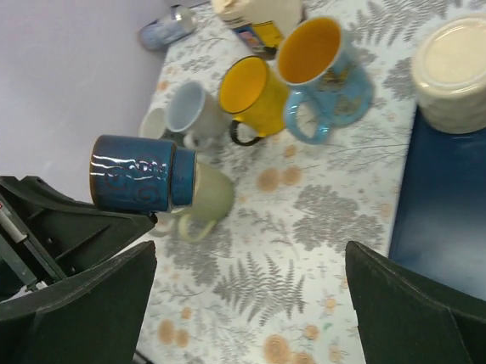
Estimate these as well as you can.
### Using a heat-style depth colormap where near is light and far is dark, would the cream ceramic mug at pixel (466,71) or the dark handle at pixel (234,125) be the darker patch? Choose the dark handle at pixel (234,125) or the cream ceramic mug at pixel (466,71).
A. the cream ceramic mug
B. the dark handle
B

### Suppose the dark handle at pixel (234,125) and the dark blue mug at pixel (130,167) switched positions. On which side of the dark handle at pixel (234,125) would the dark blue mug at pixel (130,167) then be, right or left?
A. left
B. right
B

### If a cursor moved straight across the picture from left to right, would it pass the dark handle at pixel (234,125) before the dark blue mug at pixel (130,167)?
A. no
B. yes
A

### Adding atmospheric haze in post, where far objects fade toward gray, which of the dark blue mug at pixel (130,167) or the dark handle at pixel (234,125) would fade more toward gray?
A. the dark blue mug
B. the dark handle
B

### Measuring the cream ceramic mug at pixel (466,71)'s sideways offset from the gripper along the camera's right-to-left axis, is it negative or positive?
A. negative
B. positive
A

